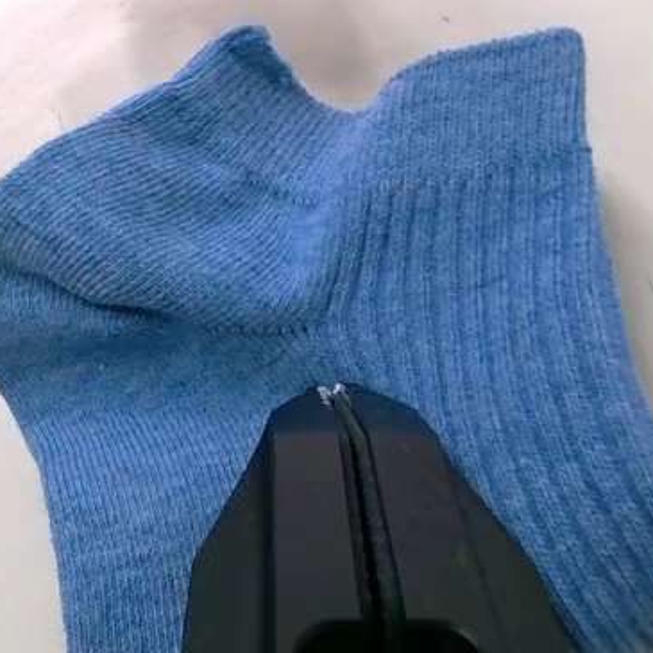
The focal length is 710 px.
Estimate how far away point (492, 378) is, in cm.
9.1
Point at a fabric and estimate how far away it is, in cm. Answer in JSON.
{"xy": [235, 244], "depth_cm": 11.5}
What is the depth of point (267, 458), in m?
0.072
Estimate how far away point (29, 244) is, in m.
0.113
